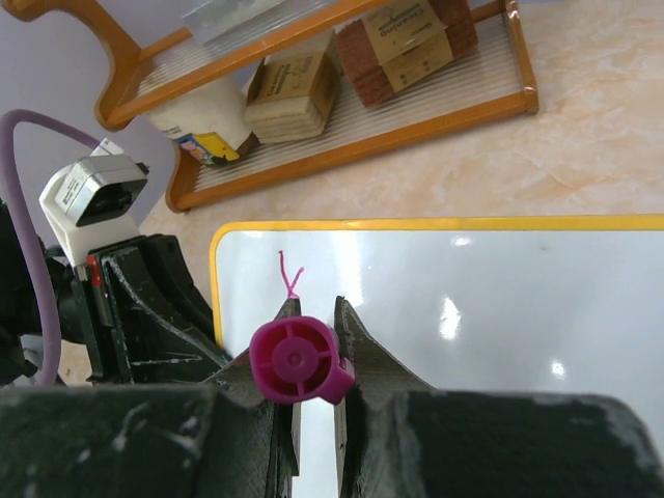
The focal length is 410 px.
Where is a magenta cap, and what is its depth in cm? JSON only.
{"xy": [298, 367], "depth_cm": 7.4}
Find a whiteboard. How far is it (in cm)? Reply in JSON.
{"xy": [482, 310], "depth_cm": 18.2}
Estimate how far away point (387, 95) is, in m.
0.495
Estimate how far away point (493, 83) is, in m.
0.448
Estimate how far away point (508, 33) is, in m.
0.444
